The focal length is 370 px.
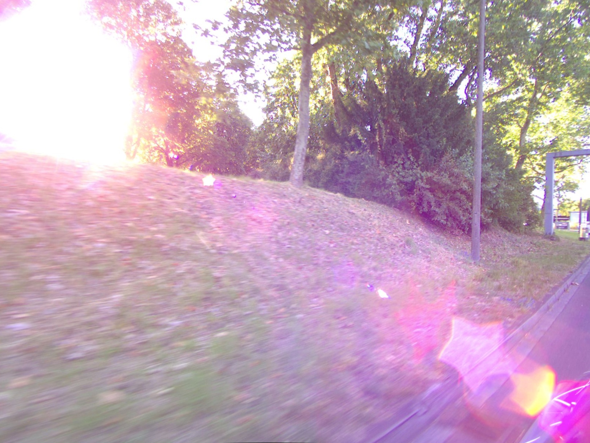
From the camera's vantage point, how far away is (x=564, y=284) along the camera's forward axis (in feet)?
26.9

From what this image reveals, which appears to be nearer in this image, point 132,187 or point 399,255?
point 132,187

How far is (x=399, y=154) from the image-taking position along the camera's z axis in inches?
626

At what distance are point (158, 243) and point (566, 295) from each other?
7910 millimetres

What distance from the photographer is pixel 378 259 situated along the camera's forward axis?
846 centimetres

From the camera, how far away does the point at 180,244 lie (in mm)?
5809

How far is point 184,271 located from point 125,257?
853 millimetres

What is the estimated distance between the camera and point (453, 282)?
25.2 ft

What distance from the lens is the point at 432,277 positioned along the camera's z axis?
8030mm

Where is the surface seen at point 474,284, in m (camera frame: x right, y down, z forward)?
(3.49, 1.17, 7.39)

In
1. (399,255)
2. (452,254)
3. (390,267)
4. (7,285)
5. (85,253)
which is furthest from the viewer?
(452,254)

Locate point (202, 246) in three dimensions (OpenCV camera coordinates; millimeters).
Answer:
(-1531, 402, 5964)

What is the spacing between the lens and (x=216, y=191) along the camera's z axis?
8.70 m

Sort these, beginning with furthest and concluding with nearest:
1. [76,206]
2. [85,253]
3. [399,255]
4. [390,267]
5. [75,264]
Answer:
[399,255] > [390,267] > [76,206] > [85,253] > [75,264]

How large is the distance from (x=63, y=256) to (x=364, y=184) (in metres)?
12.3

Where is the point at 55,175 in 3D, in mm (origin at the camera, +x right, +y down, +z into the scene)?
(-4341, -797, 6368)

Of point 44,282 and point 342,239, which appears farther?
point 342,239

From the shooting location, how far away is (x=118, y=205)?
6.25 m

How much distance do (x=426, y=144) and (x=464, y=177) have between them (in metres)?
1.79

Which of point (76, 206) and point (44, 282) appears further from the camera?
point (76, 206)

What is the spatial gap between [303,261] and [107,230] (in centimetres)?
342

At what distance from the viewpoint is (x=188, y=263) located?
5345mm

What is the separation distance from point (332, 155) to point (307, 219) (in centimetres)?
805
